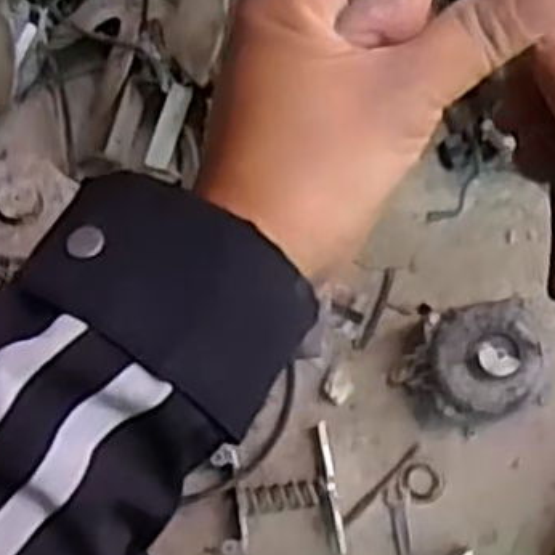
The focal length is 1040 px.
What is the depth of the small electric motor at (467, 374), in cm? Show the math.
Edge pixels: (390, 375), (544, 375)
Physical span ≈ 11.1 cm
Apparent span = 544 − 390 = 154 px
Depth = focal length × physical span / apparent span = 1040 × 11.1 / 154 = 75.0 cm
